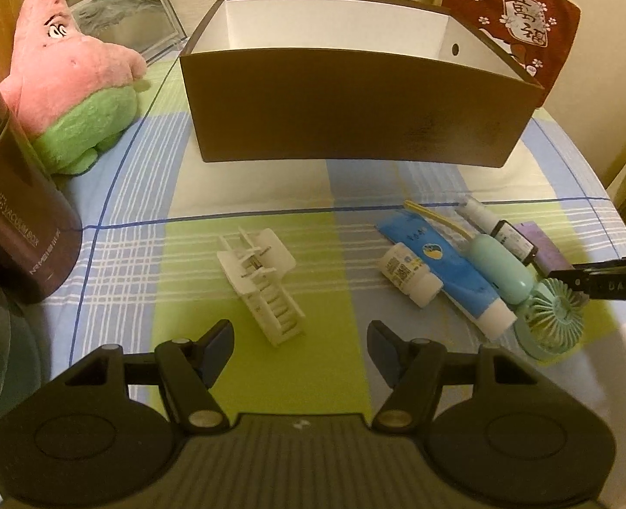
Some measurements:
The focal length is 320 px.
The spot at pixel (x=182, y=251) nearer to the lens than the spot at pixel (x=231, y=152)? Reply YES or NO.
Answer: YES
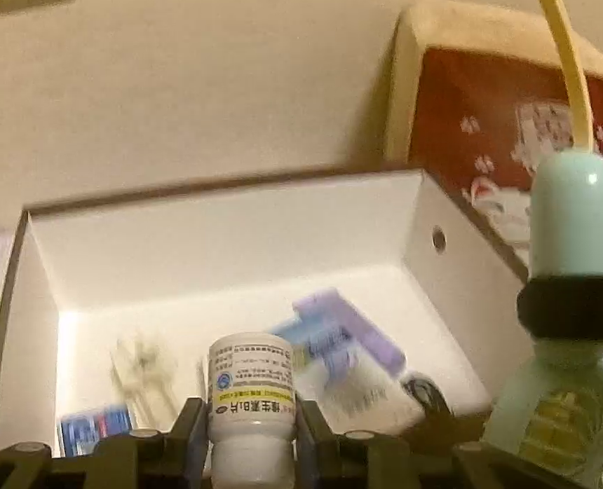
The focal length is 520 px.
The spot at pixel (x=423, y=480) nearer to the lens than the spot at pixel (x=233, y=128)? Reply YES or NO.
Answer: YES
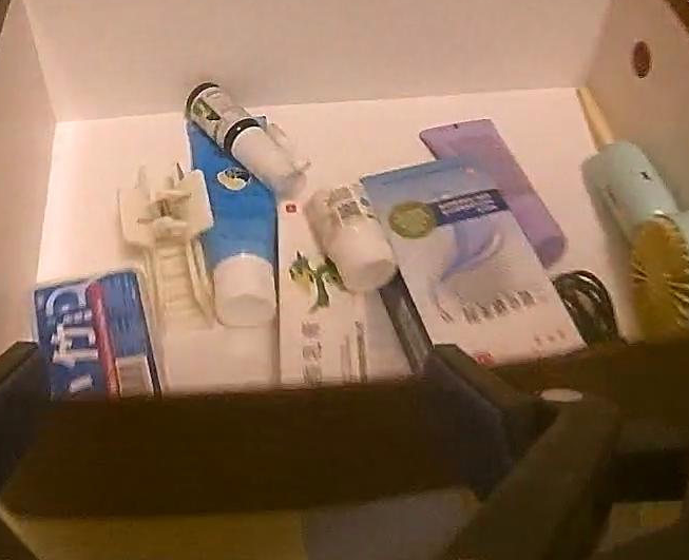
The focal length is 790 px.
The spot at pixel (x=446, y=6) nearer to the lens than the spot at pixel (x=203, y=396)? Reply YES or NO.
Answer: NO
